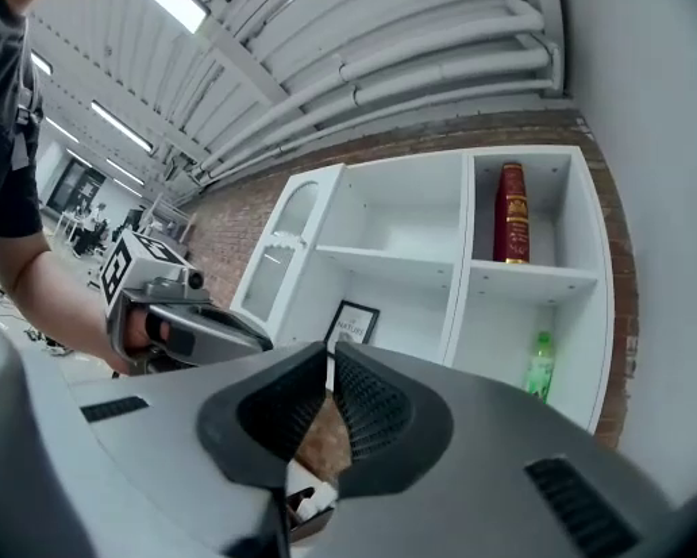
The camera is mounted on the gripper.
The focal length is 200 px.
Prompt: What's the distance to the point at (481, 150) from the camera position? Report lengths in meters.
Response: That's 0.43 meters.

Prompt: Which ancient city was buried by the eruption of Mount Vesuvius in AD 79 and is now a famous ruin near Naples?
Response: The city was Pompeii.

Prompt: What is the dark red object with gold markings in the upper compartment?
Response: Book

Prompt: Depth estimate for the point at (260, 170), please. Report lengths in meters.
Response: It's about 1.92 meters away.

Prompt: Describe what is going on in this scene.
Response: A gripper is held in front of a white shelving cabinet that stands against a brick wall, with a few items on its shelves. A person on the left is holding another gripper device with black-and-white markers on it. Behind them is a large room with strip lights and white pipes along the ceiling.

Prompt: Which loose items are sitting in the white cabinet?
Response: A book, a bottle and a framed sign.

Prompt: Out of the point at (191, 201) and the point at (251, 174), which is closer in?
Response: It's the point at (251, 174).

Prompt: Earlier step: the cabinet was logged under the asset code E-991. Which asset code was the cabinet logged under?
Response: The cabinet was logged under asset code E-991.

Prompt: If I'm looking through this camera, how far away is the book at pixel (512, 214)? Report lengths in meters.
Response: Depth: 0.37 meters.

